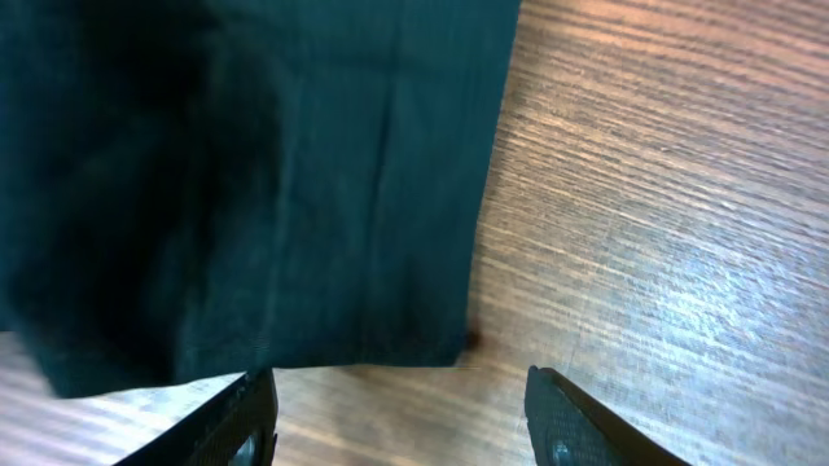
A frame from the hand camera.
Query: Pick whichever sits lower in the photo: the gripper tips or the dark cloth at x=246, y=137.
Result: the gripper tips
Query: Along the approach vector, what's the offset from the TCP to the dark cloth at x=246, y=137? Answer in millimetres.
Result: 39 mm
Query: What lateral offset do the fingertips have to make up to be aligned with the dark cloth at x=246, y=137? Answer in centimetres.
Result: left by 4.3 cm
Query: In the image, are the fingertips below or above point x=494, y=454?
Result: above
